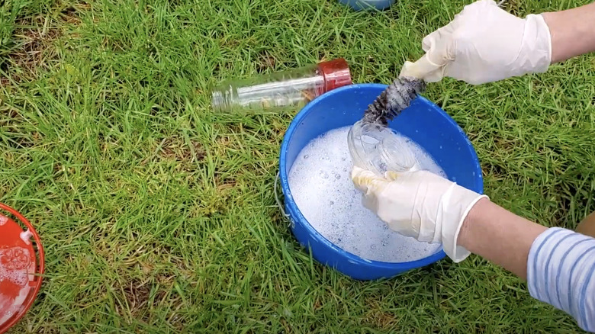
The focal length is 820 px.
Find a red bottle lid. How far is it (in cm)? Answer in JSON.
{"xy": [335, 74], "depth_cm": 133.4}
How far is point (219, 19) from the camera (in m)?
1.384
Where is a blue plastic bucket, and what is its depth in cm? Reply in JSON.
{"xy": [406, 123], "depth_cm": 127.4}
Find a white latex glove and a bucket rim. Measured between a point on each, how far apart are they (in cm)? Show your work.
White latex glove: pixel (419, 205), depth ≈ 104.2 cm
Bucket rim: pixel (307, 223), depth ≈ 110.7 cm
Offset in the image plane ≈ 14.4 cm
Depth offset = 110.7 - 104.2 = 6.5 cm
Straight-line distance = √(offset in the image plane² + depth offset²) = √(14.4² + 6.5²) = 15.8 cm
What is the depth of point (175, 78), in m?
1.337
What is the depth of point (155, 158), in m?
1.297
